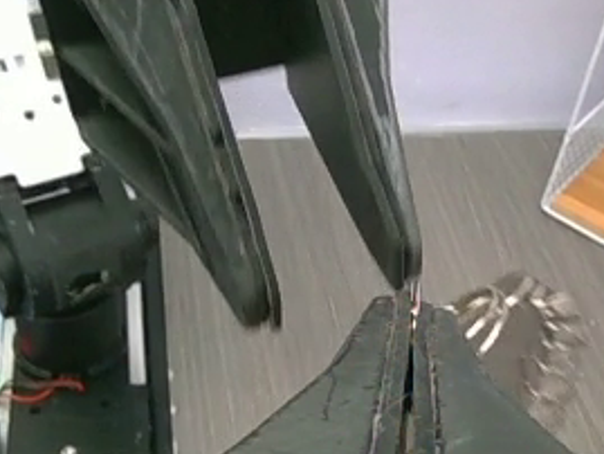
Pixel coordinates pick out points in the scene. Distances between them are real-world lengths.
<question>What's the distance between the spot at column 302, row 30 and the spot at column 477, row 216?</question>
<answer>I get 55.0 centimetres.</answer>
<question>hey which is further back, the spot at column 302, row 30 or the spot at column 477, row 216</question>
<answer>The spot at column 477, row 216 lies farther out.</answer>
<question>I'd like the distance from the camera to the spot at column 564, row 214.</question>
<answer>Roughly 73.6 centimetres.</answer>
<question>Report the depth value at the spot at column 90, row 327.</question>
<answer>The camera is 55.1 centimetres from the spot at column 90, row 327.</answer>
